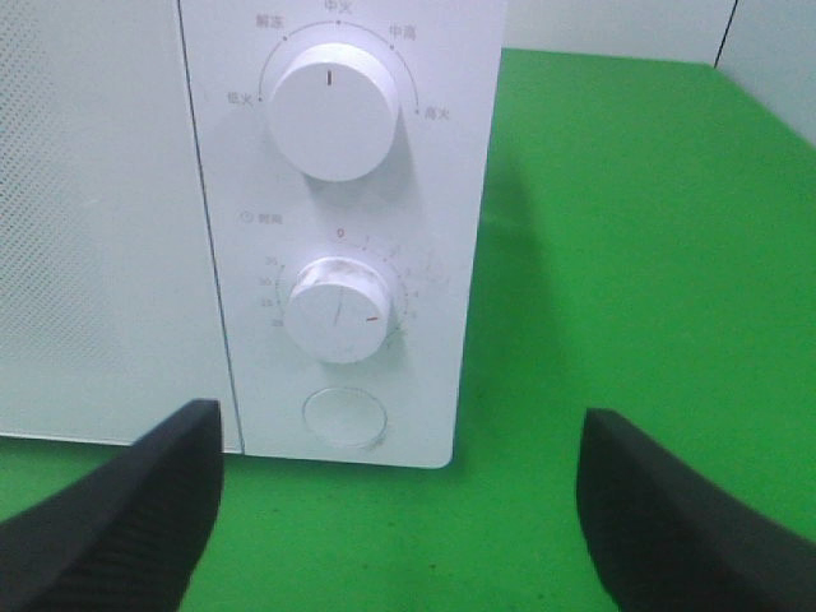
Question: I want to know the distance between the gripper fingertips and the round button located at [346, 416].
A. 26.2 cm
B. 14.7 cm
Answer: B

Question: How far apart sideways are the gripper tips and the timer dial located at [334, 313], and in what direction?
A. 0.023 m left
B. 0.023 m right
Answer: A

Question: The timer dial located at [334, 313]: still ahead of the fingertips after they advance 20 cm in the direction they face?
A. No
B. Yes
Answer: A

